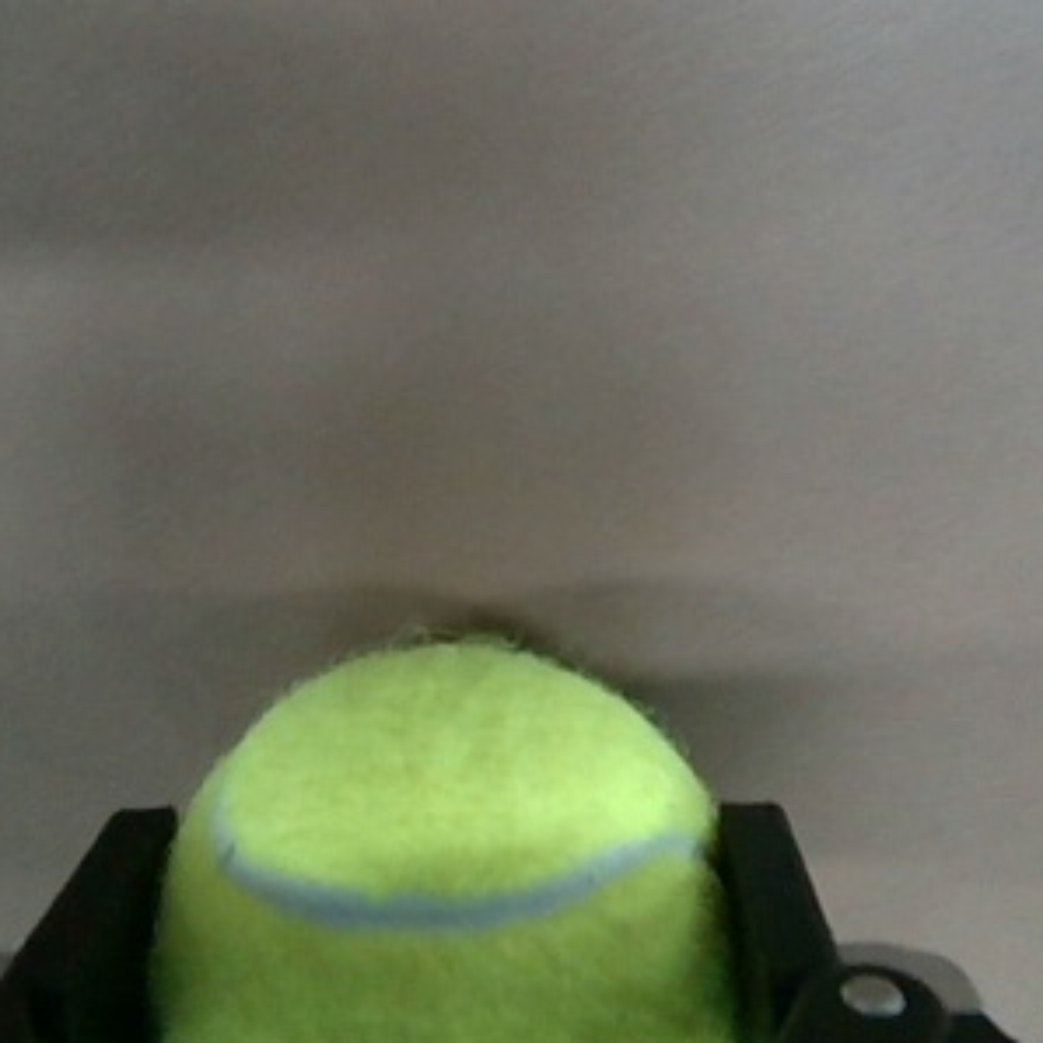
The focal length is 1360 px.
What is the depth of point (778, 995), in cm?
11.9
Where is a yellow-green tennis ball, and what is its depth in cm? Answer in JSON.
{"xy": [446, 960], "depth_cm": 12.1}
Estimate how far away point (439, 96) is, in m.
0.149
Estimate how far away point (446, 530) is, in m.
0.164
